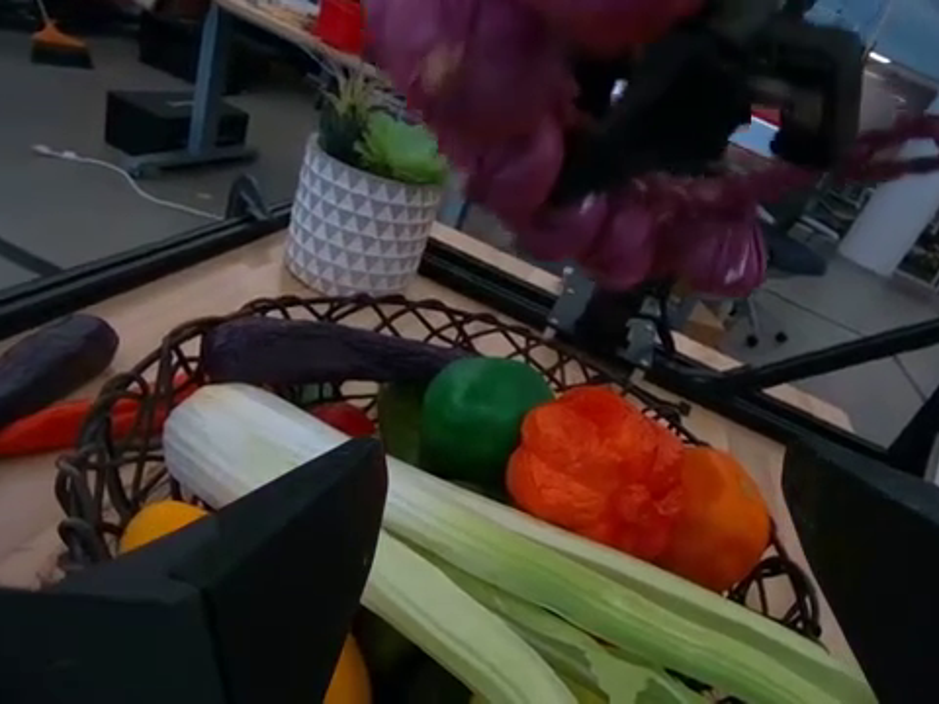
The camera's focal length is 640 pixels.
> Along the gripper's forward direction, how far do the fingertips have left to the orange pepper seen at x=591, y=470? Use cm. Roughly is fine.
13 cm
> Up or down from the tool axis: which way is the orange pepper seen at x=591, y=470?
down
